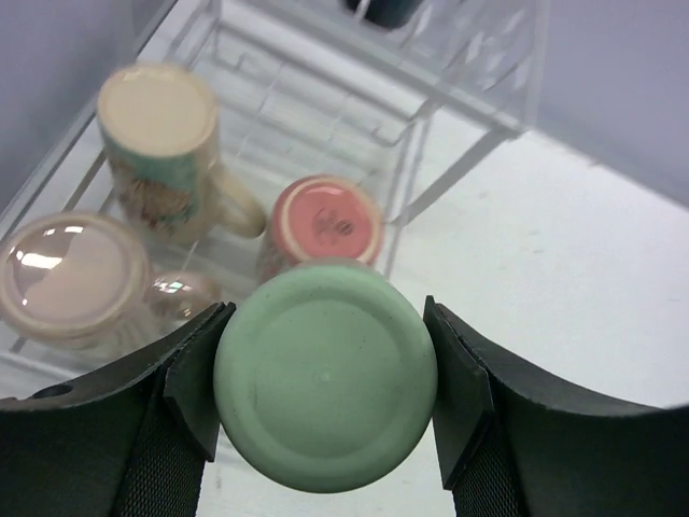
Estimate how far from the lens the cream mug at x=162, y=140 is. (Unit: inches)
10.7
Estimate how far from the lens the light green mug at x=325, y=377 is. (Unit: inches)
4.5
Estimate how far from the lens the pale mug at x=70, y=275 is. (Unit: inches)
9.8
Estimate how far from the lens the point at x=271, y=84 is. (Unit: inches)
20.7
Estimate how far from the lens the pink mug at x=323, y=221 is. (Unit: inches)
12.2
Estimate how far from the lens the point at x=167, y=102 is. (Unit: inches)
11.0
